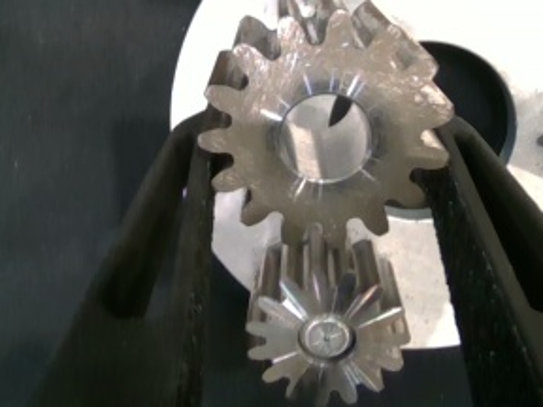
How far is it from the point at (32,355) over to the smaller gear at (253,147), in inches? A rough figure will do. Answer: Approx. 6 in.
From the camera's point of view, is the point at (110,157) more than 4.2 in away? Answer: Yes.
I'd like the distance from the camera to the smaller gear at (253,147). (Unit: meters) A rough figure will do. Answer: Approx. 0.10 m.
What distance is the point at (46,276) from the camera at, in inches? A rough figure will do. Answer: Approx. 8 in.
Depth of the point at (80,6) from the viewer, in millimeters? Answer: Approx. 164 mm.
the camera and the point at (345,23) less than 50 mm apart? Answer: No.
